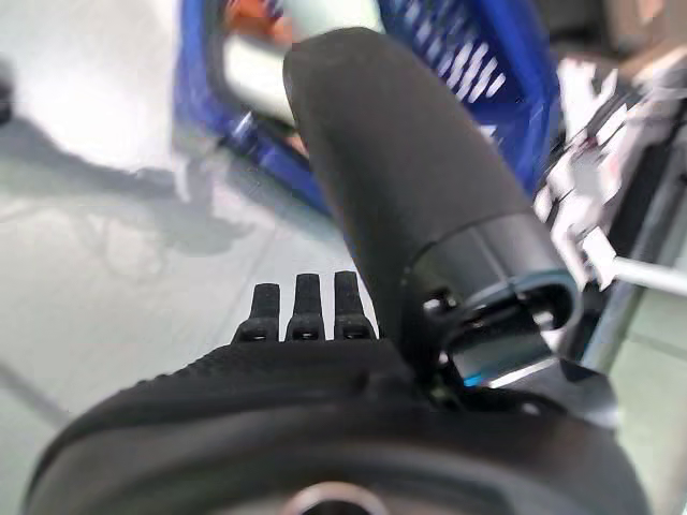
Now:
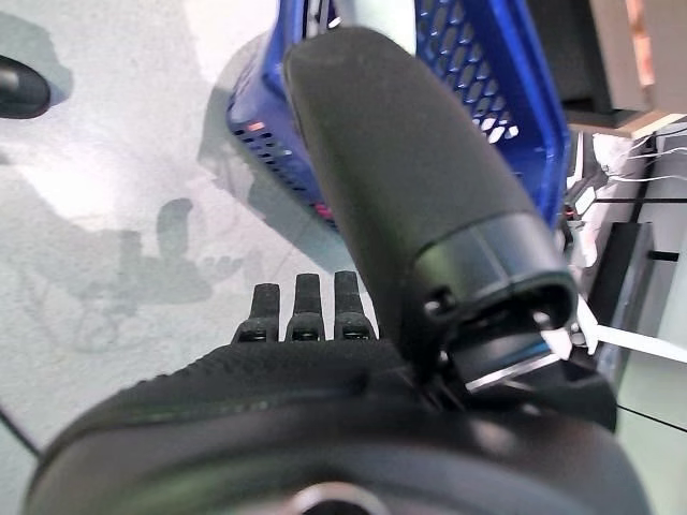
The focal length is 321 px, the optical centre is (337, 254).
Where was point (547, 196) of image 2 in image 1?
[530, 161]
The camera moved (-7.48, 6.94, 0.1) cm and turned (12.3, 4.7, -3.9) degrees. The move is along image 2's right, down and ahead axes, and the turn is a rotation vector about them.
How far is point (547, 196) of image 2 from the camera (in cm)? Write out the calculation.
Same point in image 1: (530, 161)
Lens distortion: small
With the camera's turn undone = (530, 161) rotated by (-12.3, -4.7, 3.9) degrees = (493, 246)
Shift in x = 493 - 547 = -54 px
Pixels from centre = 493 - 337 = 156 px
Depth = (focal length · move right - pixels from centre · move ahead) / shift = (321 · (-7.48) - 156 · 0.1) / (-54) = (-2401.08 - 15.6) / (-54) = -2416.68 / (-54) = 44.8 cm
